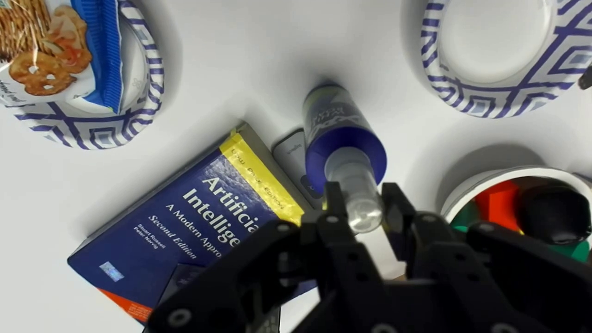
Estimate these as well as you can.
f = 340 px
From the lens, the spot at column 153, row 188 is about 0.37 m away.
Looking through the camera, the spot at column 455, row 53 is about 0.31 m away.
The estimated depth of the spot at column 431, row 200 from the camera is 0.38 m.
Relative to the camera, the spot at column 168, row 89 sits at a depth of 0.32 m.
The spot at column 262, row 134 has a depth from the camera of 0.34 m.
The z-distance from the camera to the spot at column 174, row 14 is 0.30 m.
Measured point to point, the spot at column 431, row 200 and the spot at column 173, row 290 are 0.28 m apart.
